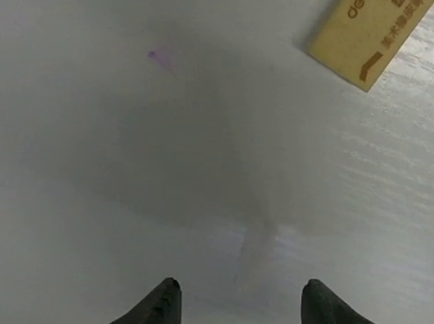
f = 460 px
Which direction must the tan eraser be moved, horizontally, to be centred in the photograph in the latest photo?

Left

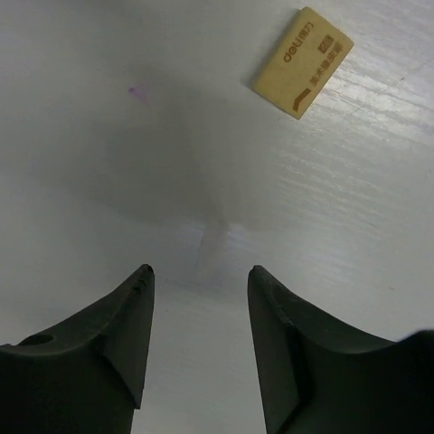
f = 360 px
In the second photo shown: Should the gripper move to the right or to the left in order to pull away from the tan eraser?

Left

